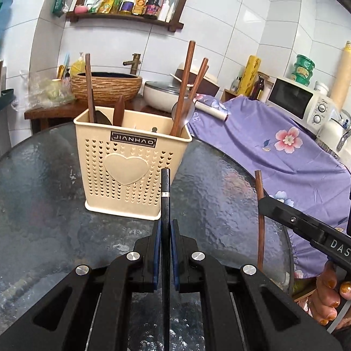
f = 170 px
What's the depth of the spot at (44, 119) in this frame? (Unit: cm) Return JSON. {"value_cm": 56.6}
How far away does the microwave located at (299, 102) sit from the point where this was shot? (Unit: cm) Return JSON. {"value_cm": 70.6}
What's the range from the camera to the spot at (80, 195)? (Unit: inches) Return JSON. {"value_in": 10.6}
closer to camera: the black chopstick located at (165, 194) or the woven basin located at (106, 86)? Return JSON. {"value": "black chopstick"}
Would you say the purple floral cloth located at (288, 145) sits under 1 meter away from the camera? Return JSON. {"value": true}
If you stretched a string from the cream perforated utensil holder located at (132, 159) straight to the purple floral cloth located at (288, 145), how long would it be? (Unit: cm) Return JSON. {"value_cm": 82.0}
